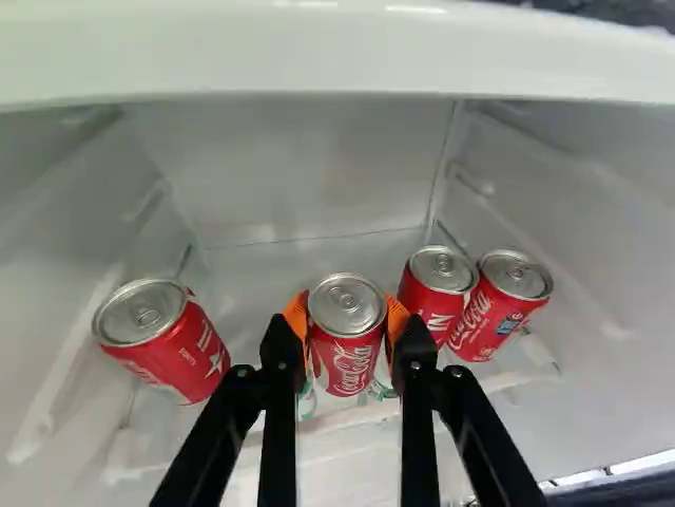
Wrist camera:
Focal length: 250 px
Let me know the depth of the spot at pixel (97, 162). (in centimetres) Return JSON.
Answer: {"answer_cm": 19.7}
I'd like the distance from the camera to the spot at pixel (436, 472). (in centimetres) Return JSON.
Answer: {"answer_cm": 8.3}
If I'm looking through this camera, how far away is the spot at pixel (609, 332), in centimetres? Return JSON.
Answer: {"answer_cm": 19.7}
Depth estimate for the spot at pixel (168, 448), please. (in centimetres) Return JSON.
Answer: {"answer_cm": 19.7}
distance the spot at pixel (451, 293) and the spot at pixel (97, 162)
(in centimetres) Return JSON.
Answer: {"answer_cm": 29.4}
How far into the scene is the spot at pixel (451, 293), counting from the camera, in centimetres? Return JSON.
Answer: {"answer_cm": 18.1}
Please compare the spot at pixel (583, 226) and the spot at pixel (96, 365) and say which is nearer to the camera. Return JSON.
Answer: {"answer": "spot at pixel (96, 365)"}
